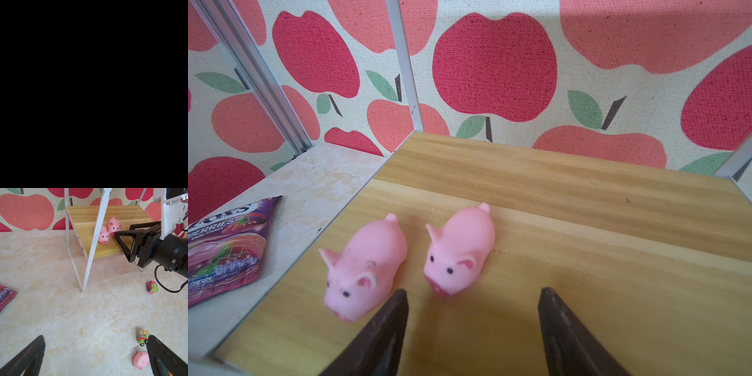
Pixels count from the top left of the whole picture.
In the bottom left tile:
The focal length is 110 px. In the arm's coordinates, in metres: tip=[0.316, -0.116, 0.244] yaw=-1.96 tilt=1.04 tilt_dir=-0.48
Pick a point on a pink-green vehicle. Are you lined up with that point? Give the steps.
Pink-green vehicle: pixel (151, 287)
Spot straight below the gripper: (81, 348)
Error right in the picture ≈ 0.254 m
Error up in the picture ≈ 0.187 m
Picture right, in the arm's axes = (cos(yaw), sin(yaw)) = (cos(-1.96), sin(-1.96)) = (-0.379, -0.925)
Picture up, in the arm's axes = (-sin(yaw), cos(yaw)) = (0.925, -0.379)
Move = error right * picture right + error up * picture up = 0.254 * (-0.379, -0.925) + 0.187 * (0.925, -0.379) = (0.077, -0.306) m
Goal = tip + move = (0.316, -0.116) + (0.077, -0.306) = (0.393, -0.422) m
Length of the move = sqrt(0.077^2 + (-0.306)^2) = 0.316 m
Lined up (within 0.02 m)? 0.316 >= 0.02, so no
